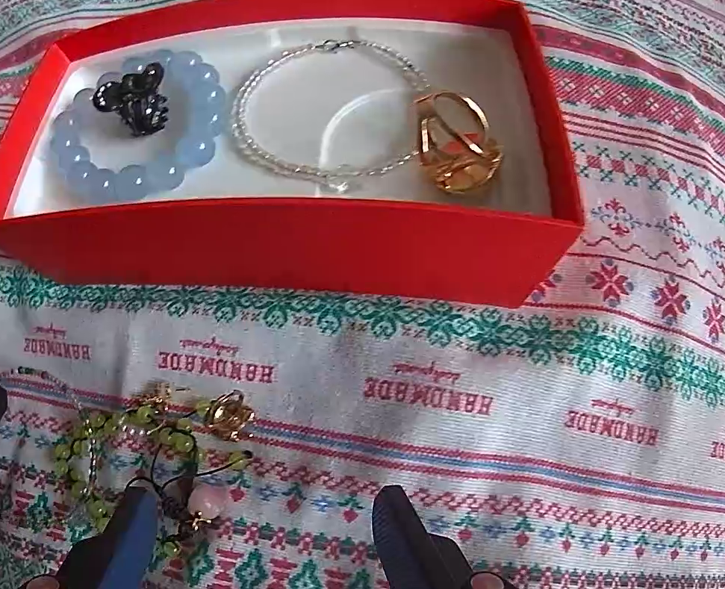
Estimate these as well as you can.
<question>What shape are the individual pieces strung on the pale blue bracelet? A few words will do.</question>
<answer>Round, ball-like beads</answer>
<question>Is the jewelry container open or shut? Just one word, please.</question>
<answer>Open</answer>
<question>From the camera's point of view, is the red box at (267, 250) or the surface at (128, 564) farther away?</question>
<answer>The red box at (267, 250).</answer>
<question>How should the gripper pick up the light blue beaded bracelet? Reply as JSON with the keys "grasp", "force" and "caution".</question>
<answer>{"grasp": "pinch a few beads on one side of the loop and lift straight up", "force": "gentle", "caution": "the small black hair claw is resting against it, so move that first or it may be dragged along"}</answer>
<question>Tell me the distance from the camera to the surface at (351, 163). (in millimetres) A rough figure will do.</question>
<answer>135 mm.</answer>
